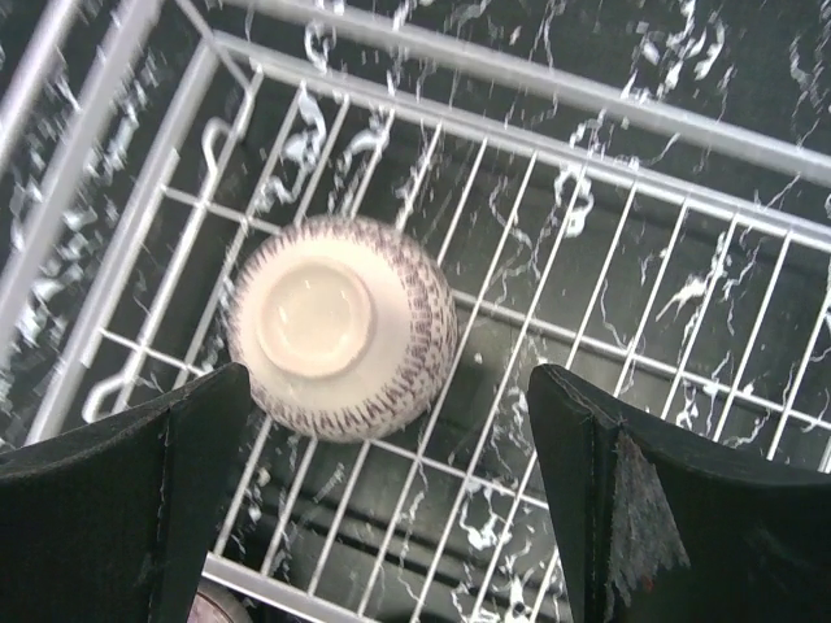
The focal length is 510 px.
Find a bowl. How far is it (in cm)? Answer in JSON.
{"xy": [344, 330], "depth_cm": 20.3}
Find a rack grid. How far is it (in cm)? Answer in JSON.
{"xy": [252, 64], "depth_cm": 27.9}
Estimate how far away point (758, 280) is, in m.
0.294
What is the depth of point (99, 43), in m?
0.334
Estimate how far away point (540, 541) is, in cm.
29.1
